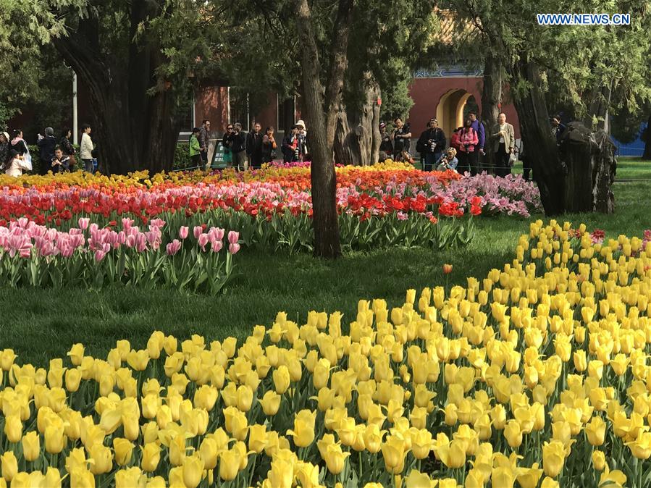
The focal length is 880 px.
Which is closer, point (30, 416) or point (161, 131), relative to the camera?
point (30, 416)

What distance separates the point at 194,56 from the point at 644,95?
416 inches

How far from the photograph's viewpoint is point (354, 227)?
9.38m

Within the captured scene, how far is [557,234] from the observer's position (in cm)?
778

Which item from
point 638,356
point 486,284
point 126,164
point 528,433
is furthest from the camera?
point 126,164

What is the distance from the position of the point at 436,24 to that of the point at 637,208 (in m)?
5.27

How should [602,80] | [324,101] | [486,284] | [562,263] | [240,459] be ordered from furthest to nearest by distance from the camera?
[602,80] → [324,101] → [562,263] → [486,284] → [240,459]

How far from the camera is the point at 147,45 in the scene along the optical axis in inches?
478

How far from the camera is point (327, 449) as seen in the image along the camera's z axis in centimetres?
233

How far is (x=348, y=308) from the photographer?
20.5 feet

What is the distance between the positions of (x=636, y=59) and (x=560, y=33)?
5.20 meters

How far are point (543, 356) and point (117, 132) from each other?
13.4m

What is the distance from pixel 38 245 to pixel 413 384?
426cm

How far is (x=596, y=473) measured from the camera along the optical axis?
262 centimetres

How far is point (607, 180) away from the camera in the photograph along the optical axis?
12.5m

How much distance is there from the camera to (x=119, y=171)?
16.5m

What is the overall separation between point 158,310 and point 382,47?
18.5 ft

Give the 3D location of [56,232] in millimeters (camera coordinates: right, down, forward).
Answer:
(-2093, -93, 6883)

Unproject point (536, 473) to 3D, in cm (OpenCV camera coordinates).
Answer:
(55, 60, 231)

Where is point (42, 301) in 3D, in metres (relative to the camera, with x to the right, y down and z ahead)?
(-2.03, 0.41, 6.34)

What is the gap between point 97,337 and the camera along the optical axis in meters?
5.52

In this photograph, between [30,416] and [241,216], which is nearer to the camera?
[30,416]

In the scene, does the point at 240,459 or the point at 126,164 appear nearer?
the point at 240,459
